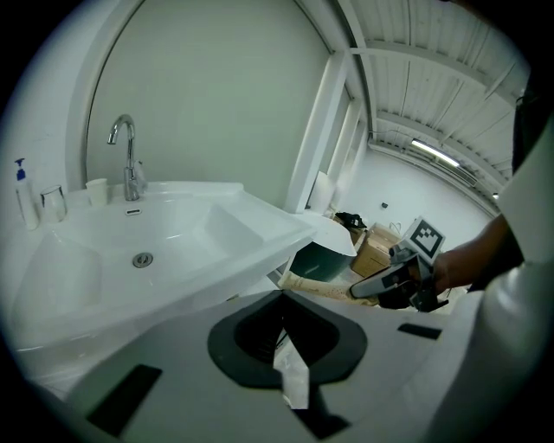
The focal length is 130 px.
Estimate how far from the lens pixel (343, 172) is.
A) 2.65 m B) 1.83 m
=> A)
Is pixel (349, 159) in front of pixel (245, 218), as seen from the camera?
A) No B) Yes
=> A)
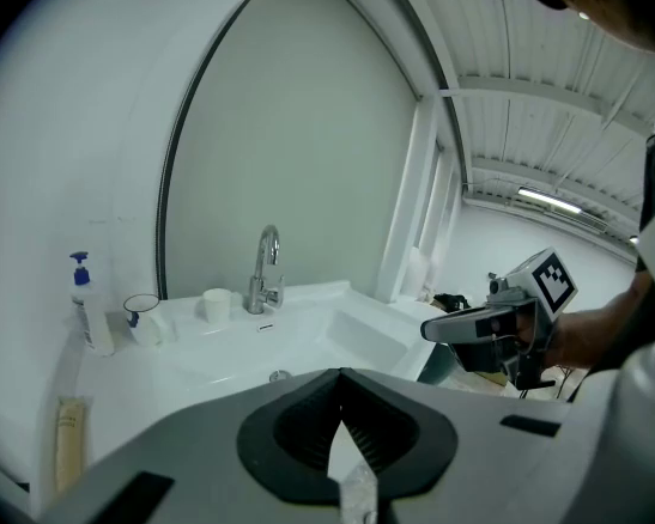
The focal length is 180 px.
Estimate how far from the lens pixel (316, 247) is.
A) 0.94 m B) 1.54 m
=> A)
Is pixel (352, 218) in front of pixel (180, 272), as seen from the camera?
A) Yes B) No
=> B)
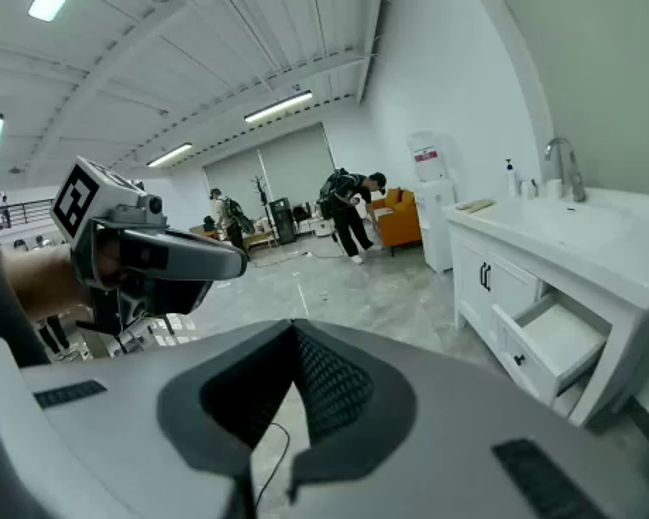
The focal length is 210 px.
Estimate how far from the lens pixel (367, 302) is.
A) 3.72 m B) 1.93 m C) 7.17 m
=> B)
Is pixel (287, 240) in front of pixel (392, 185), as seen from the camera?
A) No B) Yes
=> A)
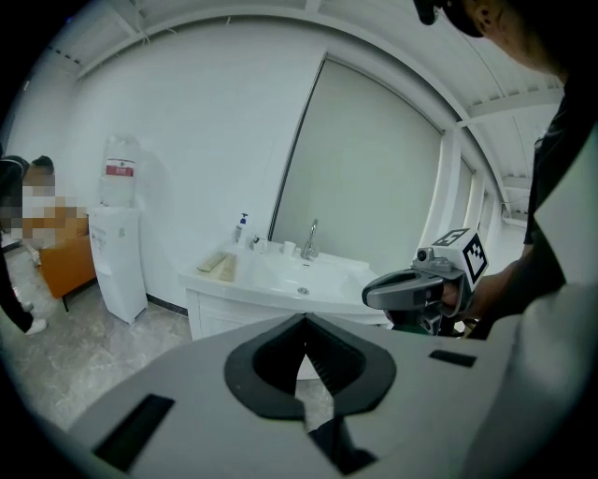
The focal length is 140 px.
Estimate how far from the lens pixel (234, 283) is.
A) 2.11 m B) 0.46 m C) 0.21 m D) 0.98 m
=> B)
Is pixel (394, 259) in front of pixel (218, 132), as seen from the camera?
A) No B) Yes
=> A)
